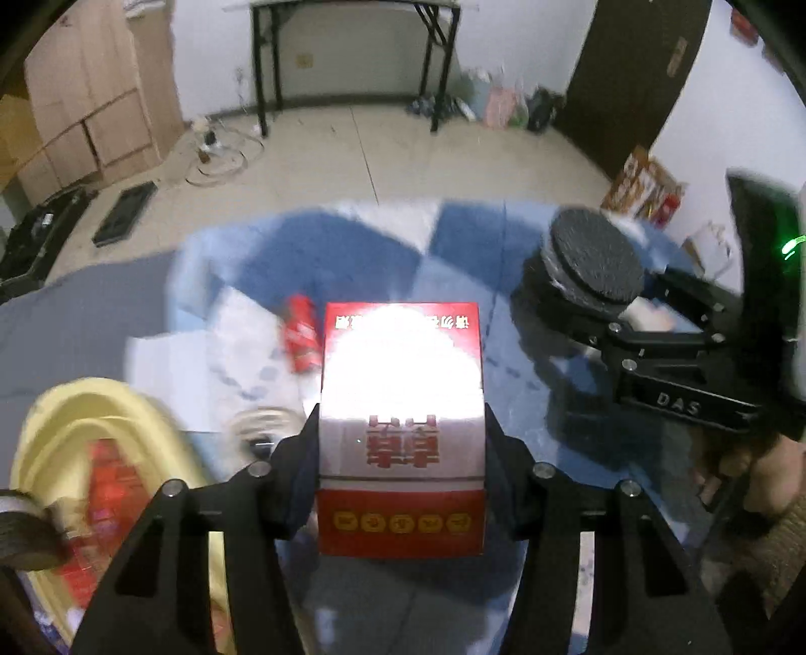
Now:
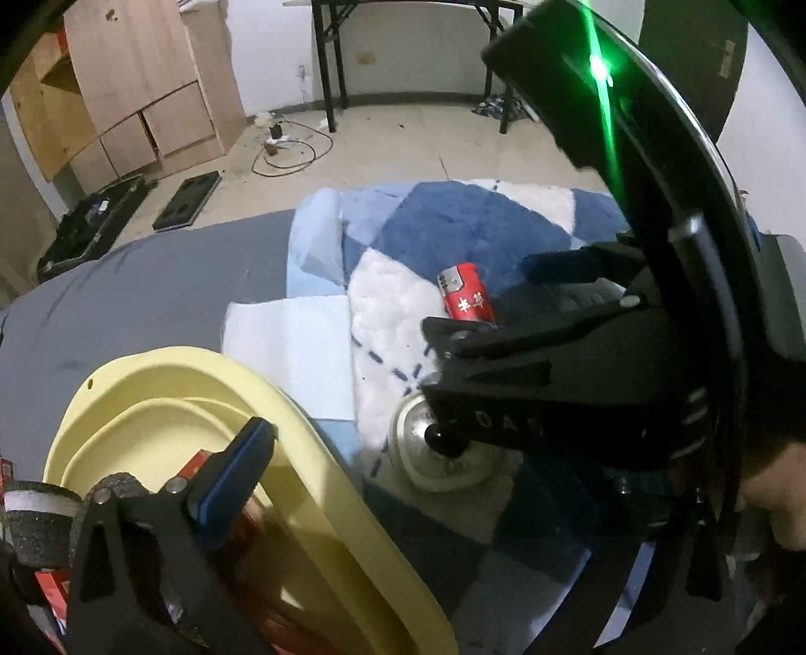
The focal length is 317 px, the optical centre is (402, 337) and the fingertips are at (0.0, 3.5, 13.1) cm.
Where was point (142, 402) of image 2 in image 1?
[74, 422]
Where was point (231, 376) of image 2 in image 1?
[127, 400]
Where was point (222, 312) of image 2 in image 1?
[123, 344]
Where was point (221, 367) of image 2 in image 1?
[120, 393]
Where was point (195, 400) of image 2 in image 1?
[108, 418]
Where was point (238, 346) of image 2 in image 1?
[136, 372]
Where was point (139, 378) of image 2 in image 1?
[70, 403]
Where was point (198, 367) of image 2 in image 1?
[105, 394]
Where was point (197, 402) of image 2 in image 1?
[109, 420]
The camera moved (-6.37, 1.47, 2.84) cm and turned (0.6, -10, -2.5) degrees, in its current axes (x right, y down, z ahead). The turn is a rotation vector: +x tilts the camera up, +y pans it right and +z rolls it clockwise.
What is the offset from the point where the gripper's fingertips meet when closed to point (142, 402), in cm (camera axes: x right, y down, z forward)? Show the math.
In image 1: (74, 422)
Lens distortion: too large to triangulate
Depth ≈ 12.8 cm
Right of the camera ≈ -14.4 cm
Down from the camera ≈ 3.6 cm
From the fingertips = (right, down, depth) - fingertips = (-14.4, 3.6, 12.8) - (0.0, 3.5, 13.1) = (-14.4, 0.1, -0.3) cm
Would the fingertips close on that exact spot? no
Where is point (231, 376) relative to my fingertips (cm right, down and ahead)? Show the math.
In image 1: (127, 400)
Lens distortion: too large to triangulate
Depth ≈ 12.4 cm
Right of the camera ≈ -7.5 cm
Down from the camera ≈ 1.7 cm
From the fingertips = (right, down, depth) - fingertips = (-7.5, 1.7, 12.4) - (0.0, 3.5, 13.1) = (-7.5, -1.8, -0.7) cm
Would the fingertips close on that exact spot? no
